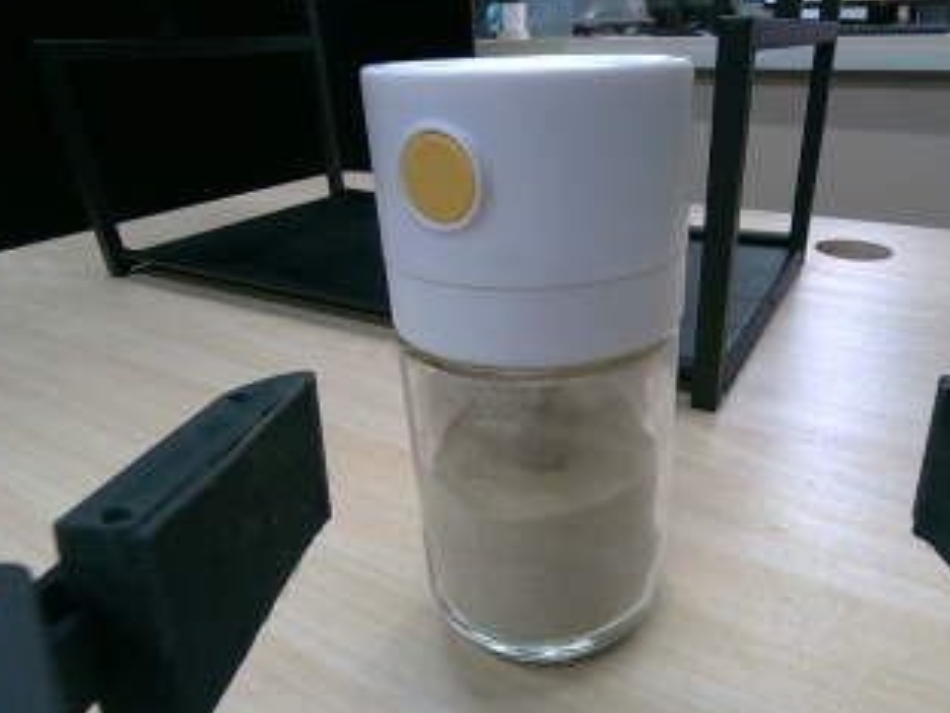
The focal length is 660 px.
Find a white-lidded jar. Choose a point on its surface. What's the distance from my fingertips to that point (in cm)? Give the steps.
Where the fingertips would meet: pixel (607, 405), depth ≈ 11.2 cm
White-lidded jar: pixel (531, 147), depth ≈ 9.6 cm
Ahead = object depth − fingertip depth = 9.6 − 11.2 = -1.6 cm
Right of the fingertips ≈ -1.2 cm
Down from the fingertips ≈ -3.9 cm
Total distance = √(ahead² + right² + down²) = √((-1.6)² + (-1.2)² + (-3.9)²) = 4.4 cm
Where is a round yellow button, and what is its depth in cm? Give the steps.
Pixel: (436, 175)
Opposite edges: (439, 132), (439, 223)
Apparent size = 223 − 132 = 91 px
True size ≈ 1.4 cm
Distance from the camera = focal length × true size ÷ apparent size = 660 × 1.4 ÷ 91 = 10.2 cm
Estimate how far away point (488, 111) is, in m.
0.094
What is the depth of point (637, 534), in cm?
14.3
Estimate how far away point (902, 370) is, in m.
0.288
